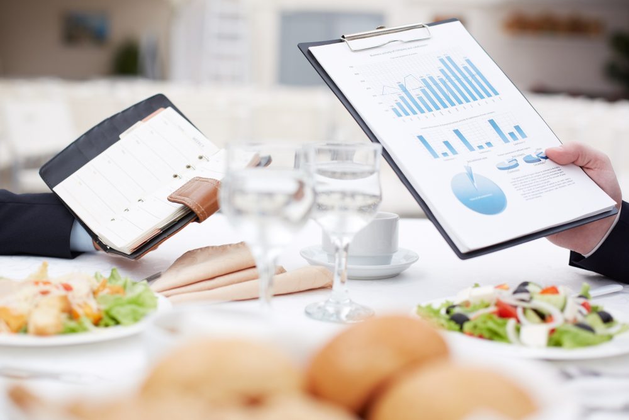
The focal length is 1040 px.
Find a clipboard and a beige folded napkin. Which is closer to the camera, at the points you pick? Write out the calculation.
Clipboard: at (413, 36), depth: about 117.4 cm
Beige folded napkin: at (229, 276), depth: about 105.8 cm
Comparison: 105.8 < 117.4
Closer to the camera: beige folded napkin
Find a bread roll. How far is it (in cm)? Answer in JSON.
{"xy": [222, 373], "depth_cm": 65.0}
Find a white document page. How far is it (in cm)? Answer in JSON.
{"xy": [463, 137], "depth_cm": 111.4}
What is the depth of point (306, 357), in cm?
70.3
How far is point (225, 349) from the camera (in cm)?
66.1
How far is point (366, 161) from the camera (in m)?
0.914
